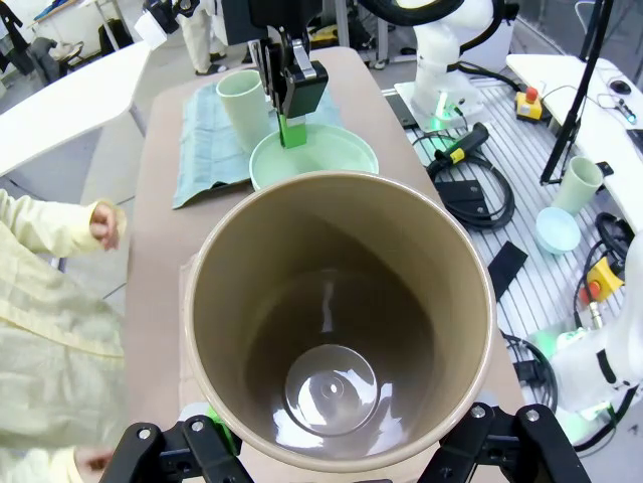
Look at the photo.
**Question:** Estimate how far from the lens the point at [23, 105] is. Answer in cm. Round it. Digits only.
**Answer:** 118

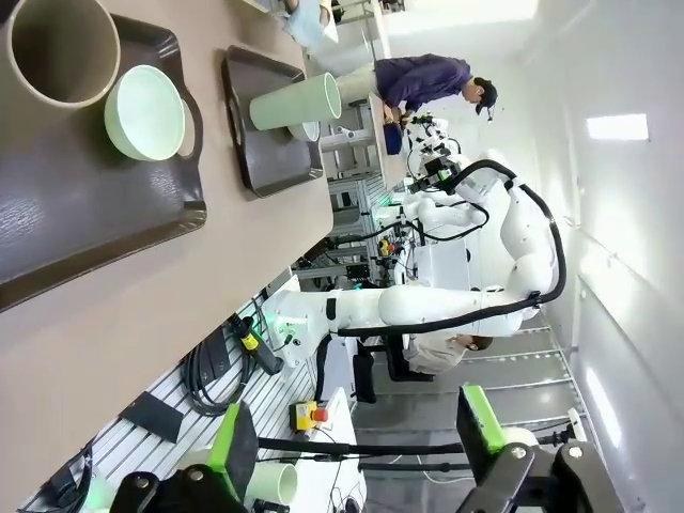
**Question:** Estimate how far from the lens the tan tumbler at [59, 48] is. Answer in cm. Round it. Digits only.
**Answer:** 19

